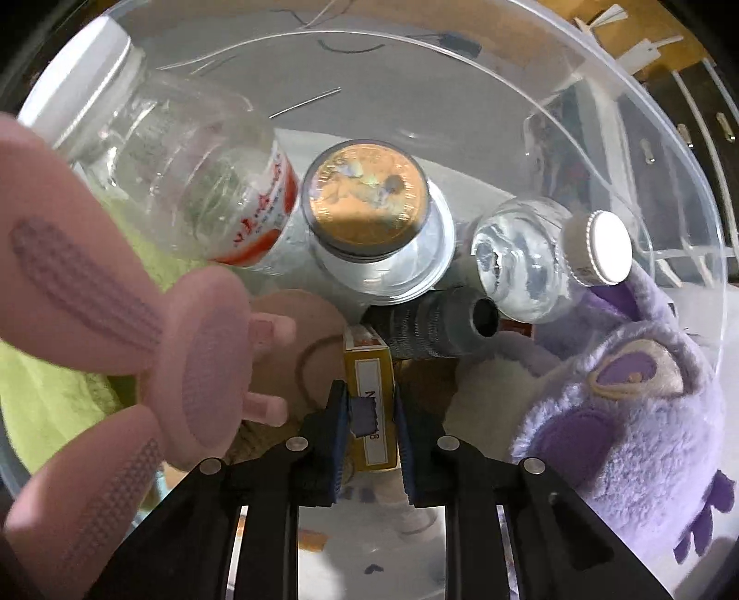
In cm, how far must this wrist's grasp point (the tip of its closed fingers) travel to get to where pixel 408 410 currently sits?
3.9

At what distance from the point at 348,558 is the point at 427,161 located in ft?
1.38

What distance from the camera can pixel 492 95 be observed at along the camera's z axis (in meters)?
0.23

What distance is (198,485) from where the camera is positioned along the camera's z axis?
2.09 inches

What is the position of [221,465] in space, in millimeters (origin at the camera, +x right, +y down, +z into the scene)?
(-41, 40, 62)

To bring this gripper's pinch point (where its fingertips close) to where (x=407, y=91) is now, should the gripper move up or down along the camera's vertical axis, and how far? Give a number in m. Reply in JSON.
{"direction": "up", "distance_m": 0.271}

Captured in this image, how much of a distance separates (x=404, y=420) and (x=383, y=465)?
0.03m

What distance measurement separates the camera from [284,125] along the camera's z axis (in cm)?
21.6

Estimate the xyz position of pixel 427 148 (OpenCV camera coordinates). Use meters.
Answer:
(0.051, -0.158, 0.229)

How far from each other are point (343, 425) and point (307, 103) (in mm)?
283

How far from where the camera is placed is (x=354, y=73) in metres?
0.22

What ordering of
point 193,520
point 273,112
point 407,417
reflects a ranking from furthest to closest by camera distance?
point 273,112 > point 407,417 > point 193,520

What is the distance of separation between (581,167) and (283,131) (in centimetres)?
34.1

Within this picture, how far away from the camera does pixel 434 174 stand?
23.0 cm

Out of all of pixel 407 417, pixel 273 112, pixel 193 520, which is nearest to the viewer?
pixel 193 520

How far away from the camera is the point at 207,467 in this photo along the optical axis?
0.06m

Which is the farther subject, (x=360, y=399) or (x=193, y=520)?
(x=360, y=399)

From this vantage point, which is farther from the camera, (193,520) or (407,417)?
(407,417)

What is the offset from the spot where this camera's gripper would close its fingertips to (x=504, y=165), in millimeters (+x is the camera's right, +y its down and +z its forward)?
(132, -189, 107)

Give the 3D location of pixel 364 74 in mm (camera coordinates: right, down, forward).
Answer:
(-9, -258, 220)

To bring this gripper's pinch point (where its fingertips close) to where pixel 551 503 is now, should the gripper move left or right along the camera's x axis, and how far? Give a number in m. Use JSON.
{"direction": "right", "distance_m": 0.042}

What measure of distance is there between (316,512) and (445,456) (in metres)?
0.24

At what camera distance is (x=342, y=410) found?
93 millimetres

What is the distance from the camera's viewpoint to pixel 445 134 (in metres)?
0.23

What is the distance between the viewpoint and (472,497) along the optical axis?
51mm

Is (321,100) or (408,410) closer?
(408,410)
